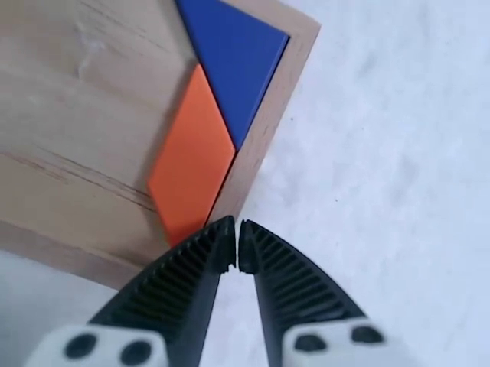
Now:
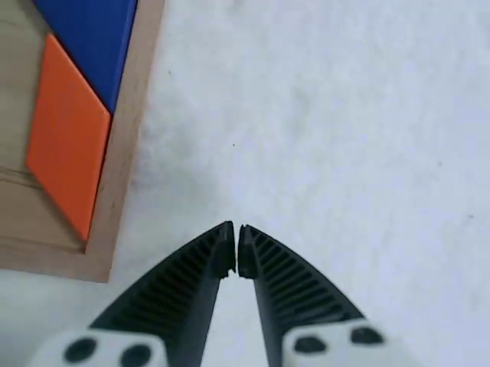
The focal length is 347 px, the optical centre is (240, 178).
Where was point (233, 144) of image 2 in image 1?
[336, 199]
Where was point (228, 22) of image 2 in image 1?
[353, 84]
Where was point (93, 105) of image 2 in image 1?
[223, 141]
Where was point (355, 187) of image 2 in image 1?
[442, 261]
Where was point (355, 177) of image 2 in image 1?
[444, 251]
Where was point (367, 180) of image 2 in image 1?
[454, 256]
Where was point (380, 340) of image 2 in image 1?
on the gripper
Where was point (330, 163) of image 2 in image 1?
[423, 233]
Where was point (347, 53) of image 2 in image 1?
[455, 131]
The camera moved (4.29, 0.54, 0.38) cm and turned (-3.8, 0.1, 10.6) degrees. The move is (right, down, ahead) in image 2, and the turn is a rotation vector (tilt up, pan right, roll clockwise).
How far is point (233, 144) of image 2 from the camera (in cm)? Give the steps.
In image 1: (336, 199)
Lens distortion: small
Without the rotation = (336, 199) rotated by (3.8, -0.1, -10.6) degrees = (335, 158)
Disparity in x = 335 - 233 = 102 px
Pixels from centre = 335 - 240 = 95 px
Depth = (focal length × move right - pixels from centre × move ahead) / disparity = (347 × 4.29 - 95 × 0.38) / 102 = (1488.63 - 36.1) / 102 = 1452.53 / 102 = 14.2 cm
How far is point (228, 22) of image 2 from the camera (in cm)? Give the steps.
In image 1: (353, 84)
Lens distortion: small
Without the rotation = (353, 84) rotated by (3.8, -0.1, -10.6) degrees = (333, 39)
Disparity in x = 333 - 228 = 105 px
Pixels from centre = 333 - 240 = 93 px
Depth = (focal length × move right - pixels from centre × move ahead) / disparity = (347 × 4.29 - 93 × 0.38) / 105 = (1488.63 - 35.34) / 105 = 1453.29 / 105 = 13.8 cm
